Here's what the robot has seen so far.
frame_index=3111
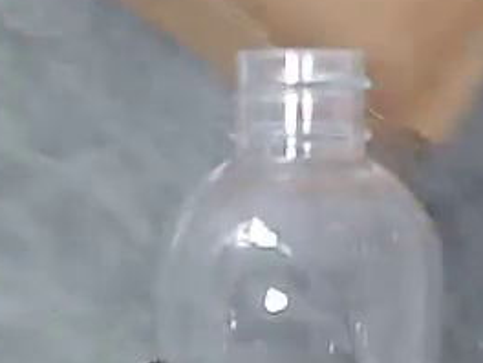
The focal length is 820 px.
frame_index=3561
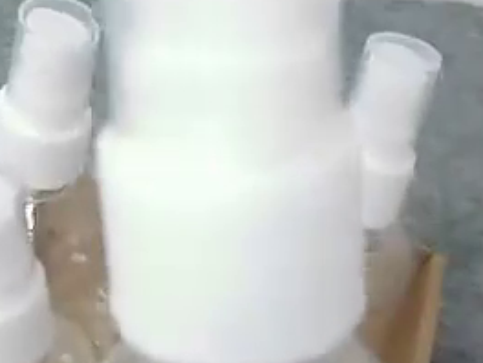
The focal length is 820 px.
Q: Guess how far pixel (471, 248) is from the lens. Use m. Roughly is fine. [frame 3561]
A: roughly 0.33 metres
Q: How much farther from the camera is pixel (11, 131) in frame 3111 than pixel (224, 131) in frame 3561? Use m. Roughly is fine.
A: 0.16 metres
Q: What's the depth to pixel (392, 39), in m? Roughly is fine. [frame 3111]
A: roughly 0.25 metres
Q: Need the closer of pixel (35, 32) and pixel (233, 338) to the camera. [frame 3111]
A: pixel (233, 338)
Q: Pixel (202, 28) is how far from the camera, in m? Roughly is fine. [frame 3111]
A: roughly 0.23 metres
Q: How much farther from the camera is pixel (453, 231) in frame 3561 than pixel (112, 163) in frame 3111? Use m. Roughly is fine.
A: 0.10 metres
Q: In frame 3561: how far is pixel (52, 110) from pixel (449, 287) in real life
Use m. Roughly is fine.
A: roughly 0.17 metres
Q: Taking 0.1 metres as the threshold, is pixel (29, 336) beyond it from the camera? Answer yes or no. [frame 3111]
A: yes
